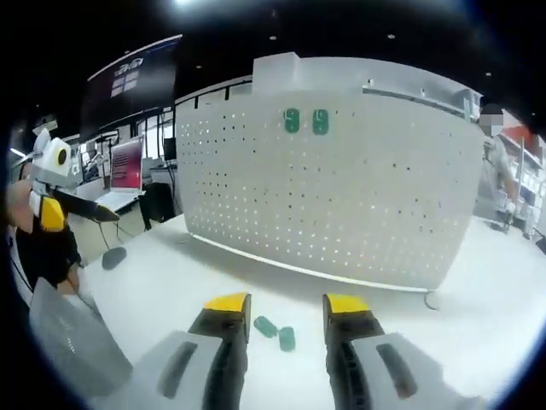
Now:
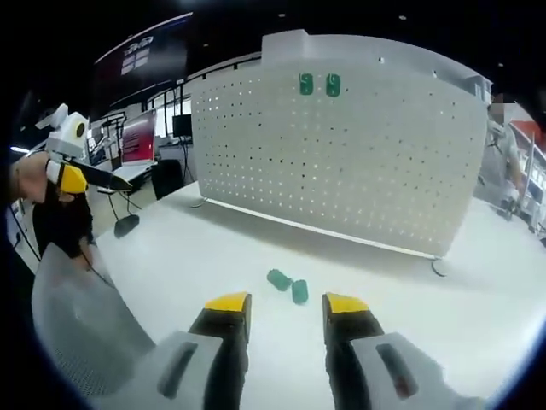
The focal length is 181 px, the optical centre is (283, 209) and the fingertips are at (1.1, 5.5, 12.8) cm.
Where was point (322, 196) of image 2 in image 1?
[309, 237]
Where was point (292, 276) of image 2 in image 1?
[278, 324]
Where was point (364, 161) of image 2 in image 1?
[353, 201]
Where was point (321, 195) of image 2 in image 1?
[308, 237]
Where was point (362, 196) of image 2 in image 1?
[351, 236]
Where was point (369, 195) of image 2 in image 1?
[359, 235]
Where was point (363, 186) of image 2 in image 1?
[352, 226]
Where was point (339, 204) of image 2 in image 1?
[327, 246]
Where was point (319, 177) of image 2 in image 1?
[306, 218]
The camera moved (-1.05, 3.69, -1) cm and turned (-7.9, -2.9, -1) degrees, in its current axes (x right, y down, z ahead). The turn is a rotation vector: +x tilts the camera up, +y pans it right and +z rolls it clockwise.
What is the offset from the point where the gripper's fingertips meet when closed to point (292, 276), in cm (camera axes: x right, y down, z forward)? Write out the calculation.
In image 1: (278, 324)
Lens distortion: too large to triangulate
Depth by eye ≈ 29.8 cm
Right of the camera ≈ 1.5 cm
Down from the camera ≈ 11.6 cm
From the fingertips = (right, down, depth) - fingertips = (1.5, 11.6, 29.8) - (1.1, 5.5, 12.8) = (0.4, 6.1, 17.0) cm
Between the fingers? no
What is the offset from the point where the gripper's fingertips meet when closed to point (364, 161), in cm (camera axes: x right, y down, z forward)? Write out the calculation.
In image 1: (353, 201)
Lens distortion: too large to triangulate
Depth by eye ≈ 30.2 cm
Right of the camera ≈ 14.9 cm
Down from the camera ≈ -8.9 cm
From the fingertips = (right, down, depth) - fingertips = (14.9, -8.9, 30.2) - (1.1, 5.5, 12.8) = (13.8, -14.4, 17.4) cm
Between the fingers? no
